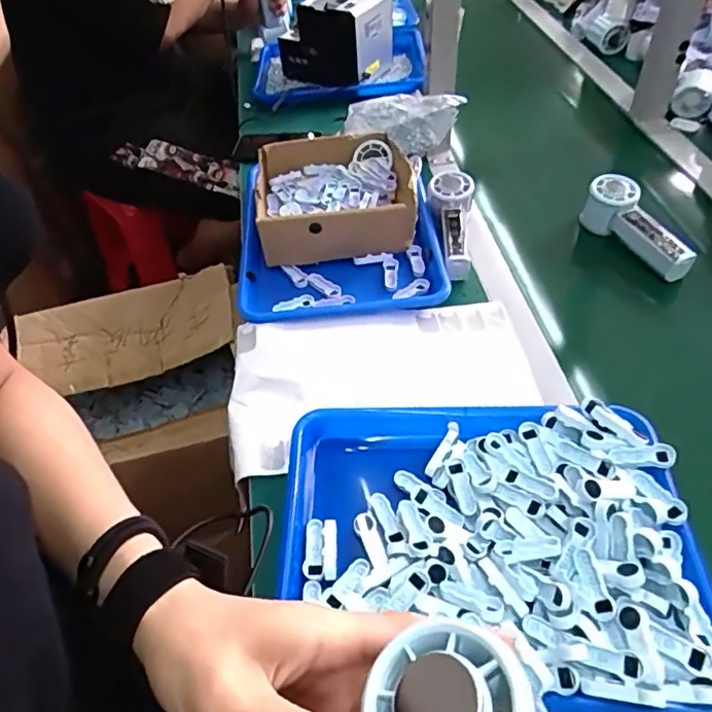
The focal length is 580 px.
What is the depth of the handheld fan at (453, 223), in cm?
73.8
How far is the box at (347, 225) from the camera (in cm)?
78.9
